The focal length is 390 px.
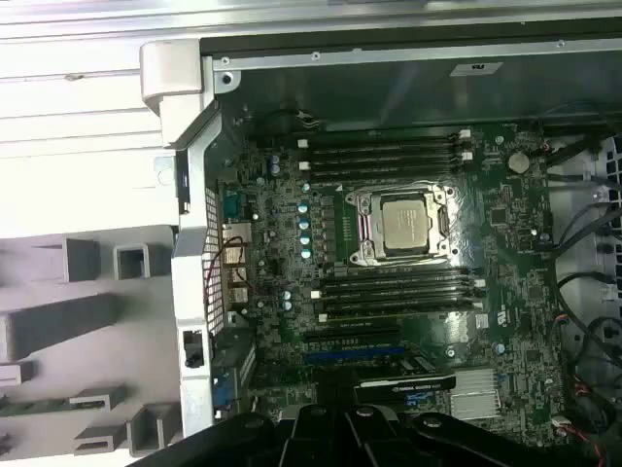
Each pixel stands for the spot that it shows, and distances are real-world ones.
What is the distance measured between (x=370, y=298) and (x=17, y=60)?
0.41 meters

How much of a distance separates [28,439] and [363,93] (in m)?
0.43

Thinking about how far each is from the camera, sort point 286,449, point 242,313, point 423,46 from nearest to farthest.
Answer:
point 286,449 → point 423,46 → point 242,313

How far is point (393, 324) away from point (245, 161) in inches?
8.03

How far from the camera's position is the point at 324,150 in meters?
0.36

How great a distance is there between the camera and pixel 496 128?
0.37m

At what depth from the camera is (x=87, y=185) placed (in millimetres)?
373

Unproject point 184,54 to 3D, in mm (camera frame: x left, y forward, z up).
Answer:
(69, 209, 101)

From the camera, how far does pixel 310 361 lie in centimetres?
35.3

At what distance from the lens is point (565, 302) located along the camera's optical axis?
358 mm

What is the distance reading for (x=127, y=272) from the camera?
0.34 meters

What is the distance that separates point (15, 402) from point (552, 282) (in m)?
0.52

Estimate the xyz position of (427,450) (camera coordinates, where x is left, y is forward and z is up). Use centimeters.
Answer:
(-3.4, 11.0, -6.1)

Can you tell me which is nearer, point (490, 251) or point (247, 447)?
point (247, 447)

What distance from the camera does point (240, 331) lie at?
337 mm

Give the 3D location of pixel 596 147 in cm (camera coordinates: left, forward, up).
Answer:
(-28.1, 37.3, 9.0)

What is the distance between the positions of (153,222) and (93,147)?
0.10 m

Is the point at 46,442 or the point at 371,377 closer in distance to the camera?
the point at 371,377

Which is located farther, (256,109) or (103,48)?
(103,48)

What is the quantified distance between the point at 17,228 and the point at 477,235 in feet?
1.45

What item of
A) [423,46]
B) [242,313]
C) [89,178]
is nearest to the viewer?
[423,46]

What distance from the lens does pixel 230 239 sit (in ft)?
1.07

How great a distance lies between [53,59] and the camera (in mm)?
377
